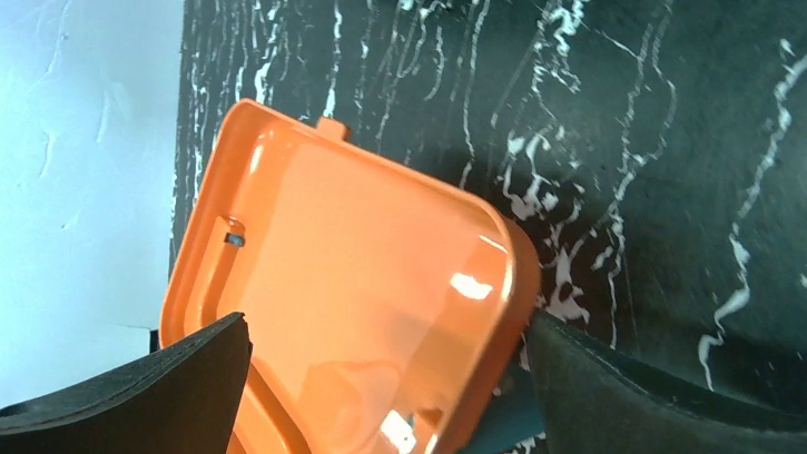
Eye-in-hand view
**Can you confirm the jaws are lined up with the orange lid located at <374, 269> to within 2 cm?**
No.

